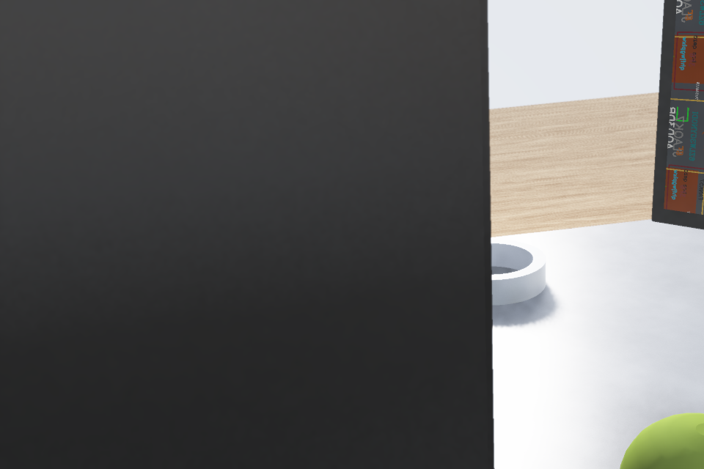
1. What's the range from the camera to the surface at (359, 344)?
0.241 m
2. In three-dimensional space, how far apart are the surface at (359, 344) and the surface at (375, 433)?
0.032 m
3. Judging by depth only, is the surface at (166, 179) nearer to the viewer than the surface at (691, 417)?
yes
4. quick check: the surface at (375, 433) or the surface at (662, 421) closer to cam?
the surface at (375, 433)
